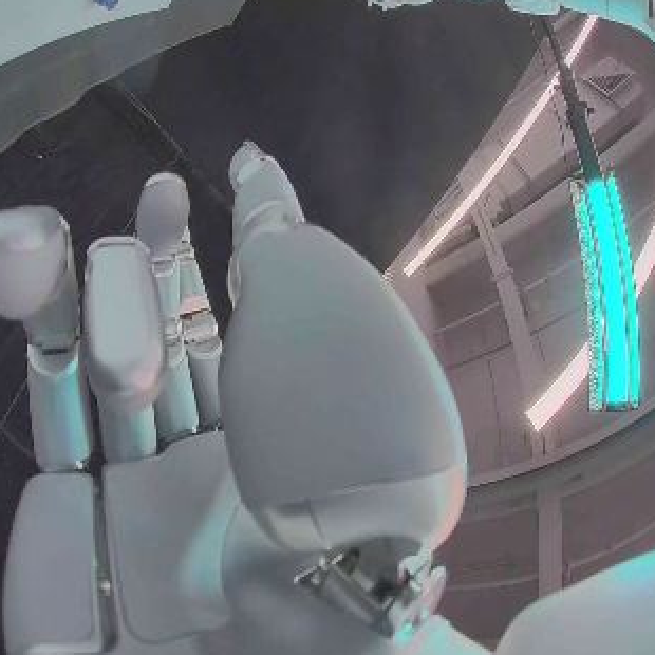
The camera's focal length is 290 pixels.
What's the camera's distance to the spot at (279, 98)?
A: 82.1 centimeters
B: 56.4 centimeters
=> A: 82.1 centimeters
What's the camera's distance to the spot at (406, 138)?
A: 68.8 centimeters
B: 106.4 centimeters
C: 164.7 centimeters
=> B: 106.4 centimeters
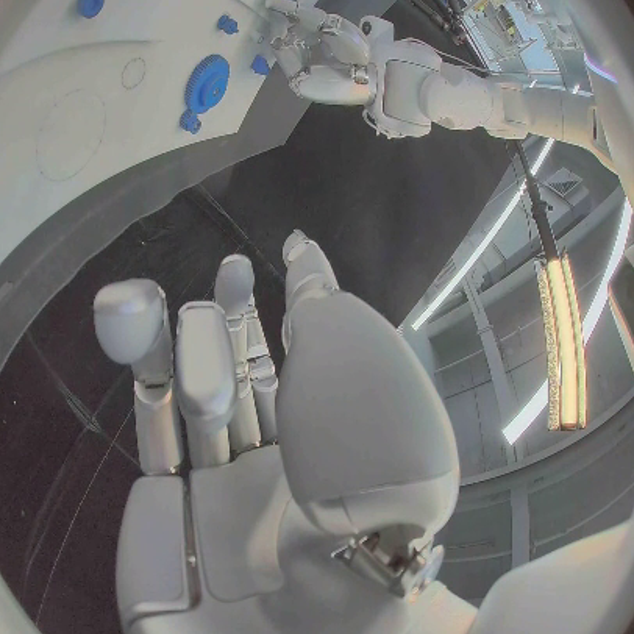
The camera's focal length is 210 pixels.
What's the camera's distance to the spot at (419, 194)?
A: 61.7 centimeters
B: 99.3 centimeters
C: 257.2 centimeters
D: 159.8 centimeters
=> B: 99.3 centimeters
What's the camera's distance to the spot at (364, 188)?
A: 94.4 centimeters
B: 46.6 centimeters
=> A: 94.4 centimeters
